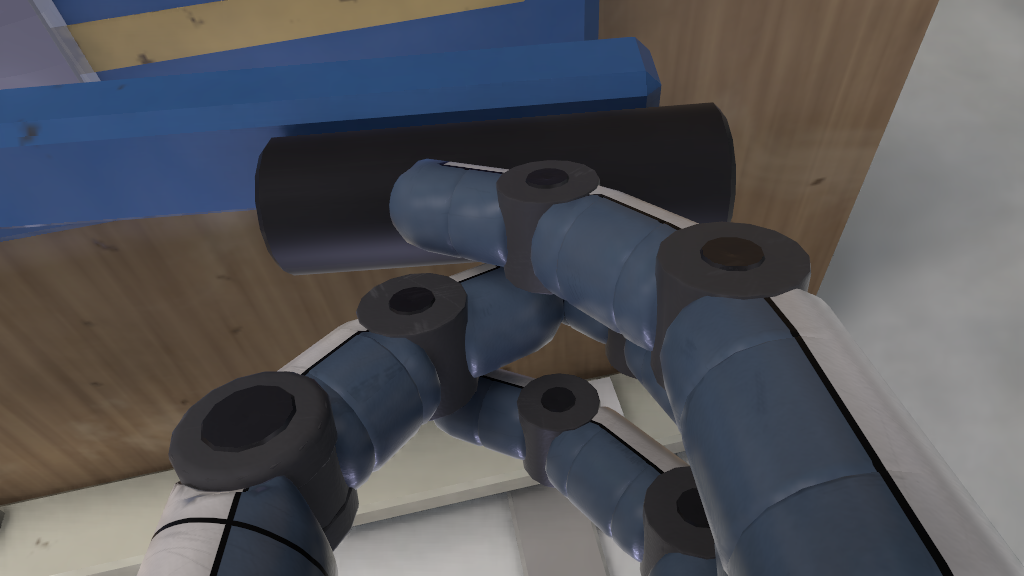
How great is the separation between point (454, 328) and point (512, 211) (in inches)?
0.94

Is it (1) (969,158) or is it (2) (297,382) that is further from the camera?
(1) (969,158)

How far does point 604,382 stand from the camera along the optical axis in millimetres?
510

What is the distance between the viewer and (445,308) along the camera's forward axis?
112mm

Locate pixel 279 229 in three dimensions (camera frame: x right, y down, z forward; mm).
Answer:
(-49, -12, 137)

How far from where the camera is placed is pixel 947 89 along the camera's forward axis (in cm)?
83.6

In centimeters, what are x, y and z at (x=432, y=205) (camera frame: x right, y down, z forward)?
(-1.3, -1.3, 10.6)

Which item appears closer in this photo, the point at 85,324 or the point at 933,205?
the point at 85,324

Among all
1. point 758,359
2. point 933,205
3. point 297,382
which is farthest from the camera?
point 933,205

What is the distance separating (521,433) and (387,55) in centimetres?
16.2

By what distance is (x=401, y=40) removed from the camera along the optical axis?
0.232 m

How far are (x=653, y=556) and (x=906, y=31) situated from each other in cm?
35.3

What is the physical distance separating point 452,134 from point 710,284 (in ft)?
0.266

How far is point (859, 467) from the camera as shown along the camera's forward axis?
0.050m

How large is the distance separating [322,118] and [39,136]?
6.8cm

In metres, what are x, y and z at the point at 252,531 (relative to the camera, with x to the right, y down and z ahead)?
(-0.030, 0.028, 0.075)

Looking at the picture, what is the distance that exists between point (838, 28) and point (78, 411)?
0.510 meters

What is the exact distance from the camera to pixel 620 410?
1.617 ft

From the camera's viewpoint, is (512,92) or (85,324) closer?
(512,92)

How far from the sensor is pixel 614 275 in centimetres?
8.5

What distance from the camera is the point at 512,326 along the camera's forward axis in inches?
4.61

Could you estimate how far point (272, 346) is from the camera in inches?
16.70

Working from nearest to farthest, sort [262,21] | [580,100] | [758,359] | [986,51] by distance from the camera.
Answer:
1. [758,359]
2. [580,100]
3. [262,21]
4. [986,51]
